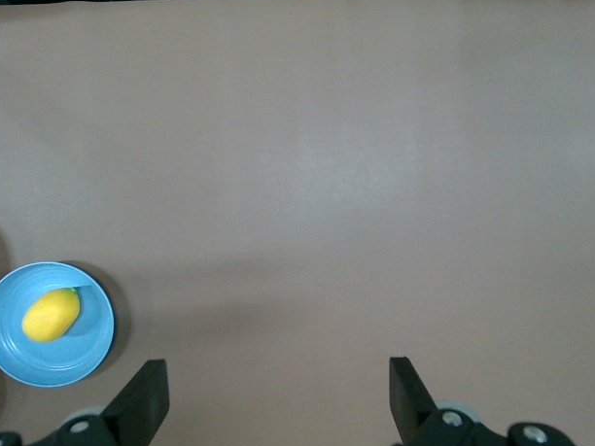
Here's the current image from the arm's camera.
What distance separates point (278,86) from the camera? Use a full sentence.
The range from the camera to point (278,86) is 615 mm.

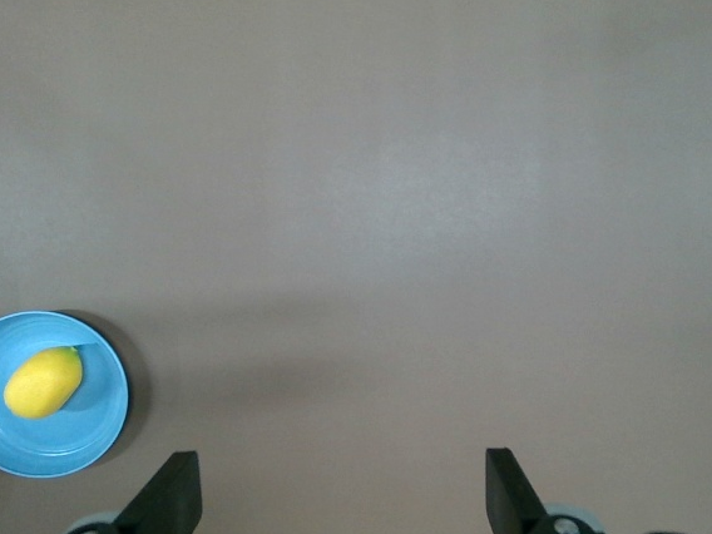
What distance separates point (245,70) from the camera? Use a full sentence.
The range from the camera to point (245,70) is 583 mm.

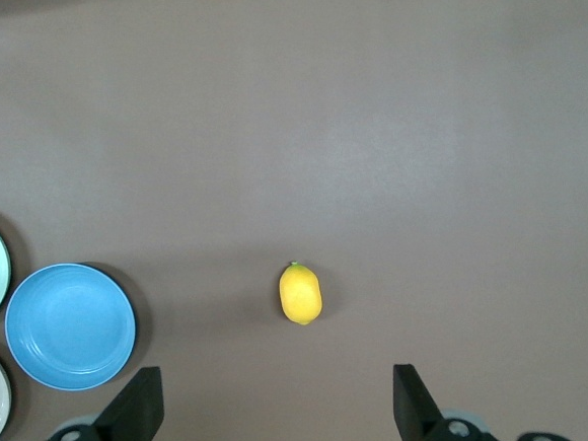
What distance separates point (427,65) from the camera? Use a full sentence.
The range from the camera to point (427,65) is 588 mm.

